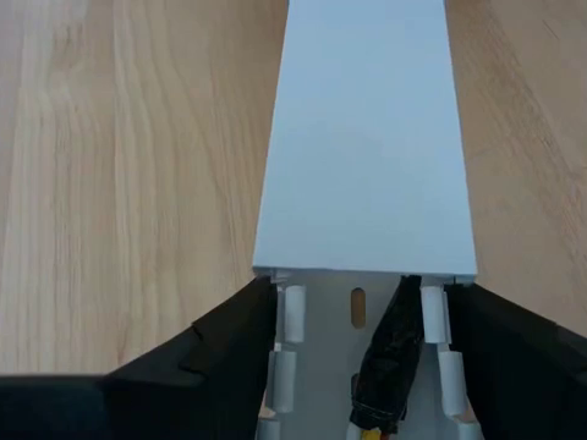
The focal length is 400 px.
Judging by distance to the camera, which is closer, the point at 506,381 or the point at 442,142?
the point at 506,381

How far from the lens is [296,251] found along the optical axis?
0.089 metres

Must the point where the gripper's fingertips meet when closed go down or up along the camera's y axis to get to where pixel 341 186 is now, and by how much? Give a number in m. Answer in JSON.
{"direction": "up", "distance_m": 0.028}

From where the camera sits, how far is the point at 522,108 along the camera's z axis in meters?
0.145

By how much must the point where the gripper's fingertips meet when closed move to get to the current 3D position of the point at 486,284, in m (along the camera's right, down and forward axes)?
(0.043, 0.001, 0.017)

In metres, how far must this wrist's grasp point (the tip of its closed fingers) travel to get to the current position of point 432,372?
0.033

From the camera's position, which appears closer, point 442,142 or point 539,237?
point 442,142

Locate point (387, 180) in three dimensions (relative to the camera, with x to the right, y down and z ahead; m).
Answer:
(0.023, -0.009, 0.093)

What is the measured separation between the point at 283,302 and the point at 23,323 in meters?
0.103

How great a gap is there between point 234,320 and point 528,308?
9.7cm

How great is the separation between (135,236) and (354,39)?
0.101 metres

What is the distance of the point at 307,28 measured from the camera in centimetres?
11.3

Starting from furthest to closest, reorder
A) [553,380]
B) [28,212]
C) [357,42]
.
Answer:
1. [28,212]
2. [357,42]
3. [553,380]

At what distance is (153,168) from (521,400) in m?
0.141

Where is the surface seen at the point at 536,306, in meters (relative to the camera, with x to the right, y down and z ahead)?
(0.078, 0.028, 0.120)

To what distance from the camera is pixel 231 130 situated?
0.519 feet

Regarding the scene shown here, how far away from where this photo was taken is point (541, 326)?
7.0 centimetres

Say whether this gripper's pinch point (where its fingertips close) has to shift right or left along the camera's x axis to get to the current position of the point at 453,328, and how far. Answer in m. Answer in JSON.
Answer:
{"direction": "right", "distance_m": 0.019}

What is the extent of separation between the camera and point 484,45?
15.6 centimetres

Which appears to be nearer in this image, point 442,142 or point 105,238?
point 442,142

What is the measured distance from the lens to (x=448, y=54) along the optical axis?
10.6 centimetres

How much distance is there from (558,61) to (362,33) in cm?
9.6

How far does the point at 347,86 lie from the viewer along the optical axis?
10.4 cm

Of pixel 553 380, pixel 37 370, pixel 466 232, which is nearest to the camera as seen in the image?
pixel 553 380

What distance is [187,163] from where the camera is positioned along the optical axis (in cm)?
15.6

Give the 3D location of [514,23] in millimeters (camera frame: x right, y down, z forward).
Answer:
(93, -83, 158)

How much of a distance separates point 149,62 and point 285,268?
0.427 ft
